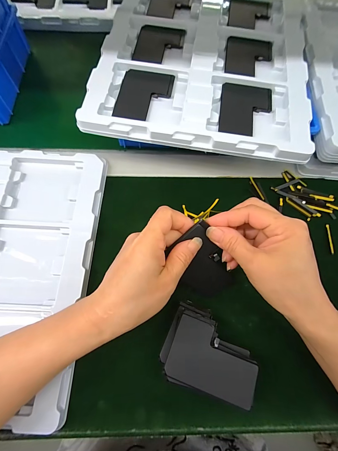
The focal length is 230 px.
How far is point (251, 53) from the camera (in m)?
0.332
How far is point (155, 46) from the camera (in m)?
0.333
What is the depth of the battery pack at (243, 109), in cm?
29.4
